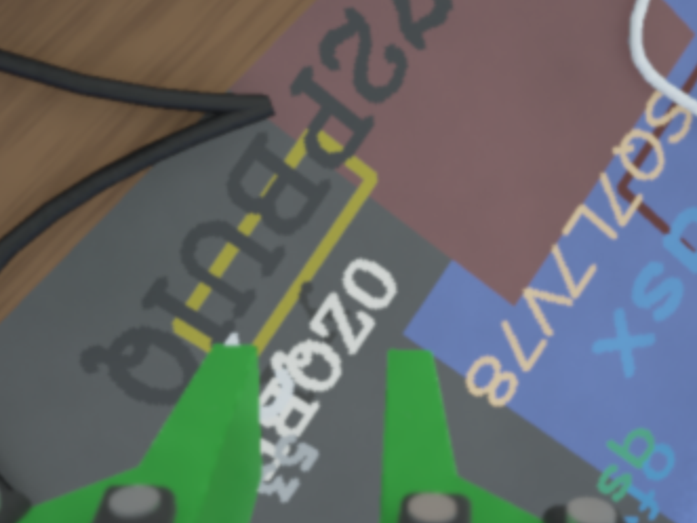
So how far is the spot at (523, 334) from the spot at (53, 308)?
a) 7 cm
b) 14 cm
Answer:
b
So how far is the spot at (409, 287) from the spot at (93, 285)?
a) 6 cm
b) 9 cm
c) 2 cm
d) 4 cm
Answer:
b
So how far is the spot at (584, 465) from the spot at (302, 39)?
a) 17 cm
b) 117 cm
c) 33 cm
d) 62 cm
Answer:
a
